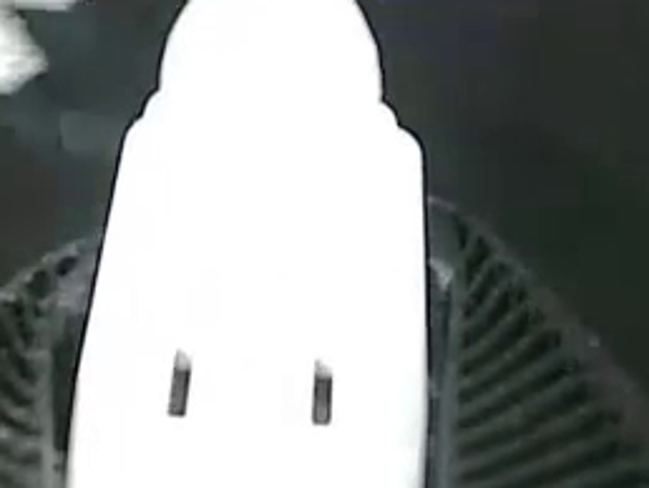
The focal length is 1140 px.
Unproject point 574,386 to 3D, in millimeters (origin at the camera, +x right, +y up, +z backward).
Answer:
(22, -12, -103)

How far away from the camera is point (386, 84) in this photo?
0.225m

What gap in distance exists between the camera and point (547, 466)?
0.096 m

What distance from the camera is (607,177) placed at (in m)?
0.239

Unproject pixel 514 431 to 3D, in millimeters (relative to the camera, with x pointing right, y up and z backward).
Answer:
(16, -16, -100)

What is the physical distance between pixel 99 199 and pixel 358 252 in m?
0.106

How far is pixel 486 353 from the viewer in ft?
0.354

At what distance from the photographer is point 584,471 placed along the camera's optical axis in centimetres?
9.5

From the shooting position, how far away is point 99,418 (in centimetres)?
10.8

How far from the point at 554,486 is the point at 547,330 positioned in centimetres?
1.9

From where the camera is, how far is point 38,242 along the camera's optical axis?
21.1 cm

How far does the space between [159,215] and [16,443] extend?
29 mm

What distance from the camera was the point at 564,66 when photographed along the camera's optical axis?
23.5cm

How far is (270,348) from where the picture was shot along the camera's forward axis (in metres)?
0.112

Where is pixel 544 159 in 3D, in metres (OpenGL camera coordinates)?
(0.045, 0.017, -0.235)

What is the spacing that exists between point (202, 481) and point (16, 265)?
11.6 centimetres
